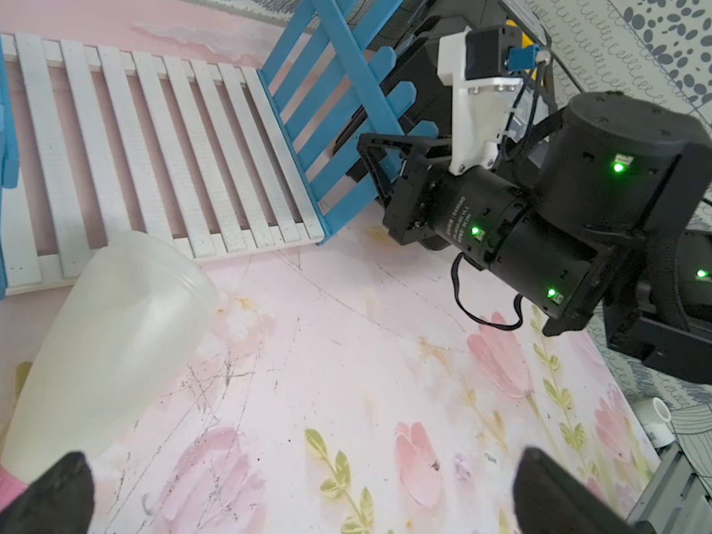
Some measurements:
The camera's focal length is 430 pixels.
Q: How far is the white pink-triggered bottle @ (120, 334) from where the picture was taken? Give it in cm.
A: roughly 22.8 cm
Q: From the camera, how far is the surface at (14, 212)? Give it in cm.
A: roughly 26.4 cm
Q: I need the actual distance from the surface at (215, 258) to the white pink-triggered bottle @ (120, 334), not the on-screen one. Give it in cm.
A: roughly 13.5 cm
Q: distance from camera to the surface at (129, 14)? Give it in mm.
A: roughly 421 mm
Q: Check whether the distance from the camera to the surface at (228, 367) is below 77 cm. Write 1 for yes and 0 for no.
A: 1
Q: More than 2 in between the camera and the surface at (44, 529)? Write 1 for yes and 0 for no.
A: 1
